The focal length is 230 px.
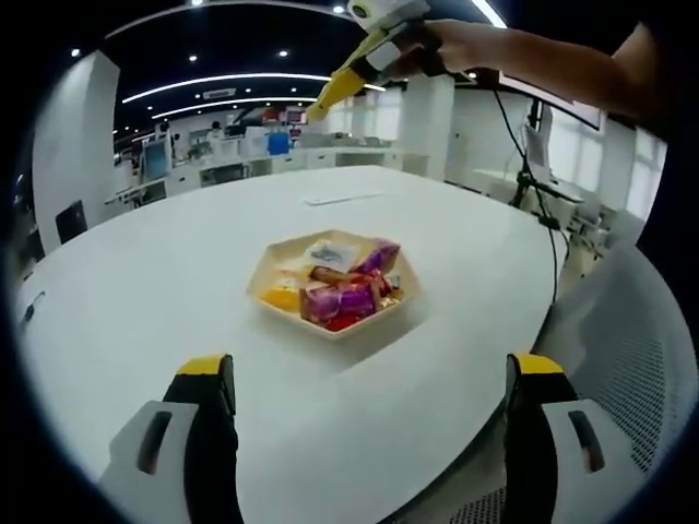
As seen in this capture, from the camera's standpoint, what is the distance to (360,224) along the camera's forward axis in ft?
1.67

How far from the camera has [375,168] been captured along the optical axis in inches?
50.29

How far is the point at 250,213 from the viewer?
1.797ft

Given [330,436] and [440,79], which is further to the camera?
[440,79]

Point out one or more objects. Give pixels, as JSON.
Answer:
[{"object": "table", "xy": [164, 251]}]

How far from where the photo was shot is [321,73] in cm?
411.5

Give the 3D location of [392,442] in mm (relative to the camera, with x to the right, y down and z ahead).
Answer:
(22, 140, 136)

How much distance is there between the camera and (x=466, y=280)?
0.34m

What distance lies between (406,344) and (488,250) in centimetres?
32.1

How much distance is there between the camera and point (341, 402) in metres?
0.17

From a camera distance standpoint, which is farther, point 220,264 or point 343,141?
point 343,141

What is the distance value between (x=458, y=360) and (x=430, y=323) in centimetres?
5.9

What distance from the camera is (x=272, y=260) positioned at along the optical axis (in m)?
0.32

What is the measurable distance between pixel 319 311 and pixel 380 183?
769mm

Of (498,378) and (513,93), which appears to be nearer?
(498,378)

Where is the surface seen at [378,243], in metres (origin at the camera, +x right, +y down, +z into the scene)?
(0.021, -0.025, 0.342)

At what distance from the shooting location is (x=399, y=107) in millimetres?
4719

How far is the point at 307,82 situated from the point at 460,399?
6.96m
